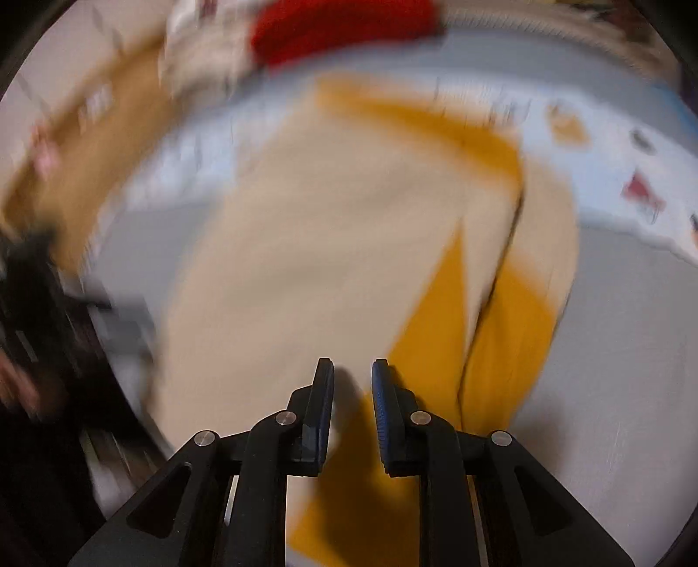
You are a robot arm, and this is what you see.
Question: Which of these two is further from the camera: the surface at [525, 103], the surface at [227, 97]?
[A] the surface at [525, 103]
[B] the surface at [227, 97]
Answer: B

Question: I want to know how far the surface at [473, 83] is from the camera.
[A] 110 millimeters
[B] 182 millimeters
[C] 494 millimeters
[D] 300 millimeters
Answer: D

Question: Which is at less depth: the surface at [186, 131] or the surface at [432, 81]?
[A] the surface at [432, 81]
[B] the surface at [186, 131]
Answer: A

